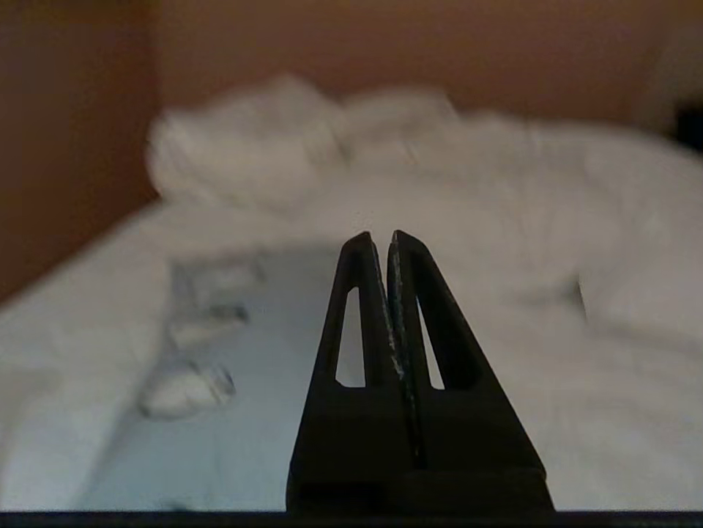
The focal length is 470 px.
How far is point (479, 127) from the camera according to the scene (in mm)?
1512

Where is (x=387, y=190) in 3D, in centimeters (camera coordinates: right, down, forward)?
(7.7, -15.9, 103.7)

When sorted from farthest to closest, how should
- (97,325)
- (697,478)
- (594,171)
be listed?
(594,171) → (97,325) → (697,478)

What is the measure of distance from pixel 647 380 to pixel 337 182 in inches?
28.24

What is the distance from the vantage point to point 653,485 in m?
0.61

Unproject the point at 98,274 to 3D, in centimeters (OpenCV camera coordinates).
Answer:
(-51.8, 2.2, 97.1)

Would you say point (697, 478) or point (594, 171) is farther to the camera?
point (594, 171)

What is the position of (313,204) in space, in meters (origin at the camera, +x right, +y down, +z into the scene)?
(-0.088, -0.135, 1.089)

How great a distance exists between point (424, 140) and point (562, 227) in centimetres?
64.6

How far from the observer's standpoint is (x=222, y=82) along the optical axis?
2459 mm

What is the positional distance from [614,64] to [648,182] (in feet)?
4.66

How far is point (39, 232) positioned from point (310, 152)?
4.187 feet

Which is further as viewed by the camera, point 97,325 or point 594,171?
point 594,171

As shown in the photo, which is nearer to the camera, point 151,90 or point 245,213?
point 245,213

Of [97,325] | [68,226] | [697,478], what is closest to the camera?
[697,478]

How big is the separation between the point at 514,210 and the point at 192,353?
716 mm

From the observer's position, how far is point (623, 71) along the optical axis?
2145 millimetres

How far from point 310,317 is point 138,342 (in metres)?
0.35

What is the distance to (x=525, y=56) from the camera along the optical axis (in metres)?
2.18

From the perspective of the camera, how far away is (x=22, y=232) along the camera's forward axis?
176.6 centimetres

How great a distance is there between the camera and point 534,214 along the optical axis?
3.263 ft

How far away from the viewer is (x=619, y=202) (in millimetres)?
1000

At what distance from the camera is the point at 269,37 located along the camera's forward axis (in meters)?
2.31
